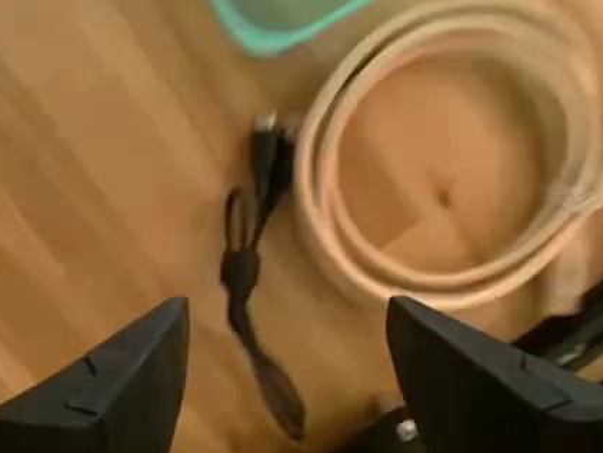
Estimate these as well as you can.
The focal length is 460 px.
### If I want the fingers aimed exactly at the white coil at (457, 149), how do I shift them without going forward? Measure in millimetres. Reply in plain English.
Needs 87 millimetres to the right and 17 millimetres up to point at the white coil at (457, 149).

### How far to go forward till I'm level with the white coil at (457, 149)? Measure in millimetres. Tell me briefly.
Around 125 millimetres forward.

